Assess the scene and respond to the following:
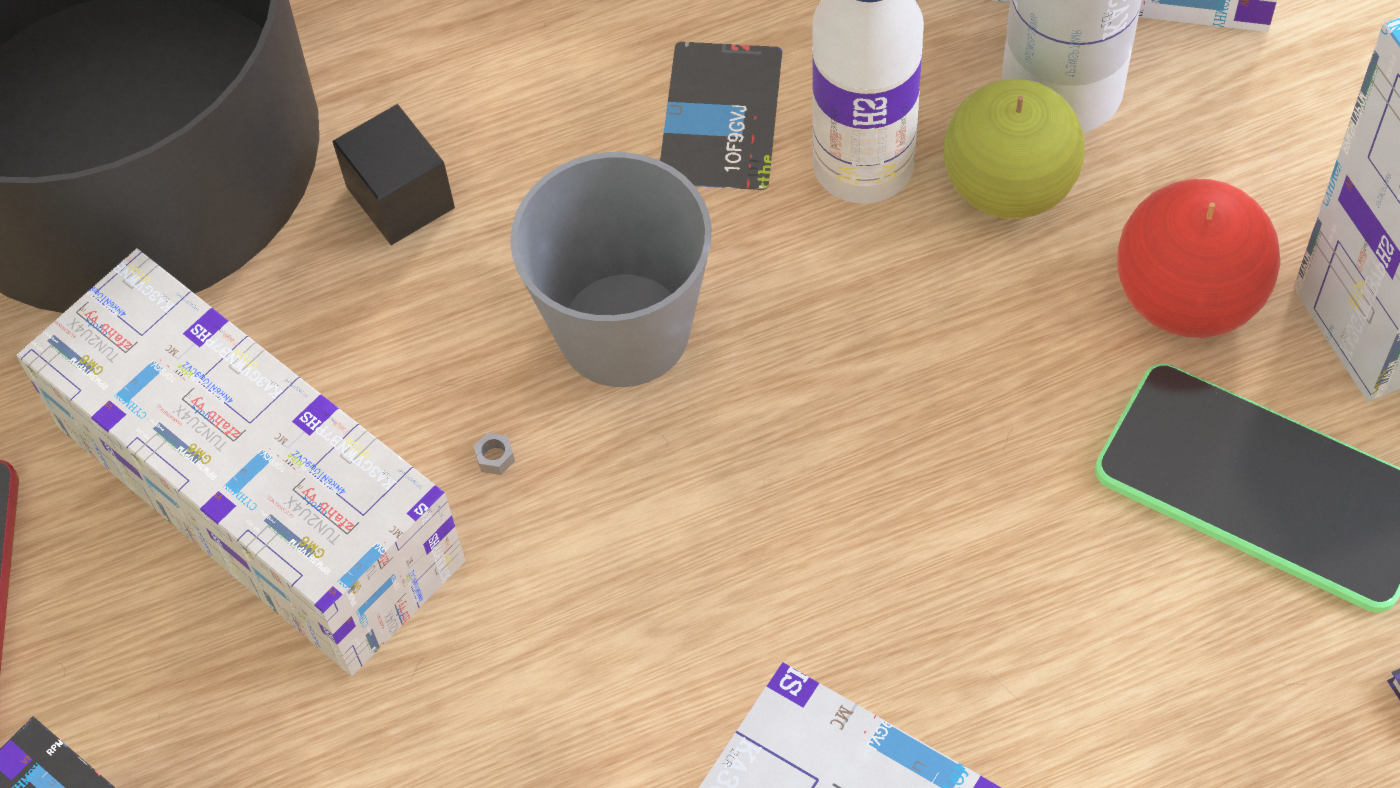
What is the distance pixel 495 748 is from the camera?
99.4cm

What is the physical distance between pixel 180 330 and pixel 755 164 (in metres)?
0.290

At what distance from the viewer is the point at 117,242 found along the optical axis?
41.57 inches

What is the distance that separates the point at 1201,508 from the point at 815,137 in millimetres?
250

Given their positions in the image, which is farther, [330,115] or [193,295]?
[330,115]

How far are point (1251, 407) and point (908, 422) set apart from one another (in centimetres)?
15.3

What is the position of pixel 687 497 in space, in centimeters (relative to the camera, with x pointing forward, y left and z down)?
(104.8, 0.6, 4.6)

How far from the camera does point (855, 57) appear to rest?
3.366 feet

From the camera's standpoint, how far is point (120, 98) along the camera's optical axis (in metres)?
1.166

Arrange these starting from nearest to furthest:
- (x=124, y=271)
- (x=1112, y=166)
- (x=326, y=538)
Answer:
(x=326, y=538)
(x=124, y=271)
(x=1112, y=166)

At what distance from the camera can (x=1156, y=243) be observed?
40.67 inches

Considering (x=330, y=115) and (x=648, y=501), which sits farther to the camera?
(x=330, y=115)

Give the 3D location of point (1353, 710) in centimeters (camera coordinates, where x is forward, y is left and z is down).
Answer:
(98.6, -27.5, 13.3)

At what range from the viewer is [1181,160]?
112.6 cm

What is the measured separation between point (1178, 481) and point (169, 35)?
21.63 inches

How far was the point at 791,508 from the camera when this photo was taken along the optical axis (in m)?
1.043

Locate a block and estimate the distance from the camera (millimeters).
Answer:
(394, 174), 1091 millimeters

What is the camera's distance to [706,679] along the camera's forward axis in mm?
1005

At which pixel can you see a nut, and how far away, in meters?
(494, 443), 1.061 meters
